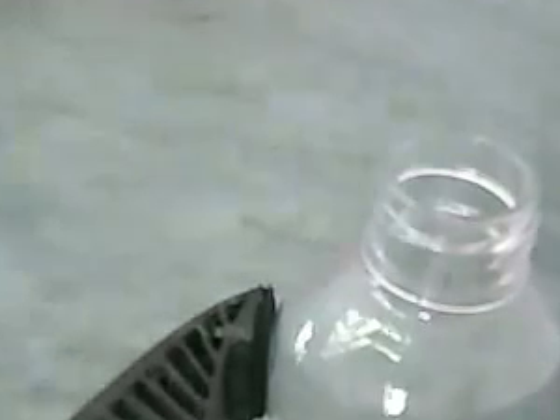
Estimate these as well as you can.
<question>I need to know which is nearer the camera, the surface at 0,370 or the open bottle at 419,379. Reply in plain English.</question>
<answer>The nearer to the camera, of the surface at 0,370 and the open bottle at 419,379, is the open bottle at 419,379.</answer>
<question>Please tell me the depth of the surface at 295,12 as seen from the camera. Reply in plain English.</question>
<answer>From the viewpoint of this photo, the surface at 295,12 is 28.3 centimeters away.</answer>
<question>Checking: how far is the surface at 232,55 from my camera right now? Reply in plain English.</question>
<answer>The surface at 232,55 lies at roughly 27.7 centimeters from the camera.</answer>
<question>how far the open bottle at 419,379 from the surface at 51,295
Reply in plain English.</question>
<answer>In the real scene, the open bottle at 419,379 and the surface at 51,295 are separated by 16.1 centimeters, point to point.</answer>
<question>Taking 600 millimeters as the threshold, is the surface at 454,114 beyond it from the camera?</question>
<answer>no</answer>
